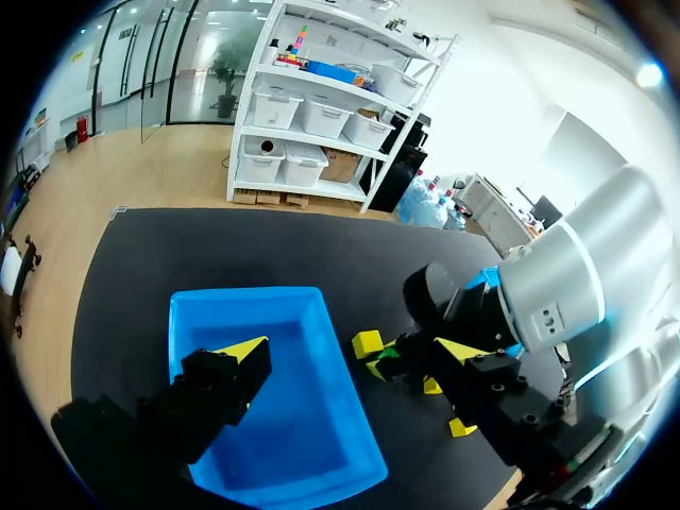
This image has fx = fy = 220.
the point at <325, 134> depth (m): 1.31
the point at <514, 181> depth (m): 2.78
the point at <414, 407> depth (m): 0.26
the point at <230, 140> depth (m): 1.96
the point at <494, 155> depth (m): 2.39
the point at <355, 431> depth (m): 0.18
